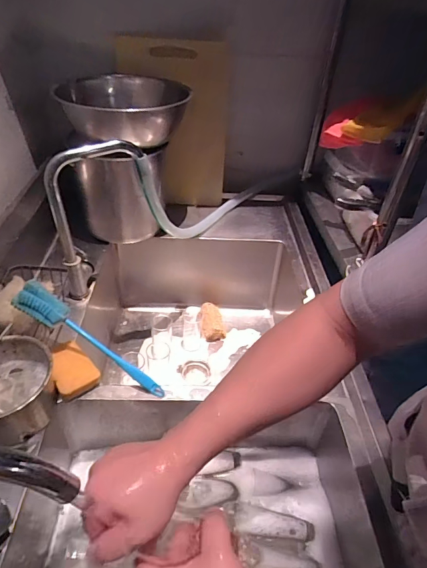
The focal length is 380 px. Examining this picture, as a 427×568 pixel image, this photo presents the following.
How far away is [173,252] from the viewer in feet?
3.77

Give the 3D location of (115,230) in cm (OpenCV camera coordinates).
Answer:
(-32.2, -17.7, 123.6)

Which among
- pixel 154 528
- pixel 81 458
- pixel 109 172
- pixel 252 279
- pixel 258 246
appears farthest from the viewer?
pixel 252 279

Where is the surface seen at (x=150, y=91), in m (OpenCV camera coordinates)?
(-0.172, -0.530, 1.035)

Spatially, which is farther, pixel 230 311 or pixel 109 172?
pixel 230 311

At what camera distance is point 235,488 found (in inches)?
29.51

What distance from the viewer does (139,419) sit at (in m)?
0.76

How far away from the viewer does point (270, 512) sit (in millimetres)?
722

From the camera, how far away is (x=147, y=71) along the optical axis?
3.824 ft

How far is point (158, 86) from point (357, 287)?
907 mm

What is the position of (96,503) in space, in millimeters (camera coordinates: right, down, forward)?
(-107, 201, 344)

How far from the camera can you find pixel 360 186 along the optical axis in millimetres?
979

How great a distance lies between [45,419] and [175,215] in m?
0.86

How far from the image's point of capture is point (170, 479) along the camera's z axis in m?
0.36

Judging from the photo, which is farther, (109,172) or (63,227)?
(109,172)

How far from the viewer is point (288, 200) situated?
52.63 inches

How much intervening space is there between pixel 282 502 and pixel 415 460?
0.46 m

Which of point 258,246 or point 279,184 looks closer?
point 258,246

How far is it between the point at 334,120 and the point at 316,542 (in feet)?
3.58

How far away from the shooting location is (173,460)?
0.37m

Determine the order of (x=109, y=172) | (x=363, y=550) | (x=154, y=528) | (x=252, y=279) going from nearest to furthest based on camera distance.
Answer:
(x=154, y=528)
(x=363, y=550)
(x=109, y=172)
(x=252, y=279)

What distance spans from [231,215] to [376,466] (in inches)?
33.37

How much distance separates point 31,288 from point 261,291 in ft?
2.72
